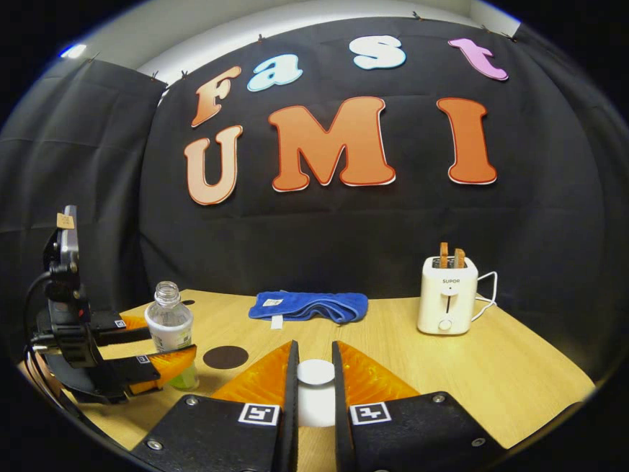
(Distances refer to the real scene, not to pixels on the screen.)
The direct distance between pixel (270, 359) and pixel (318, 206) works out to 0.550 metres.
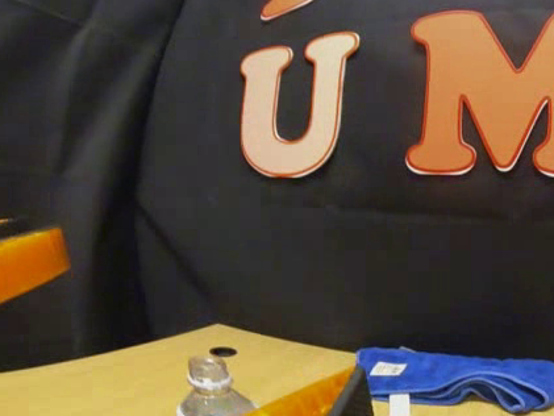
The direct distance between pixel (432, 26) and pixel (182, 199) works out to 0.721 metres.
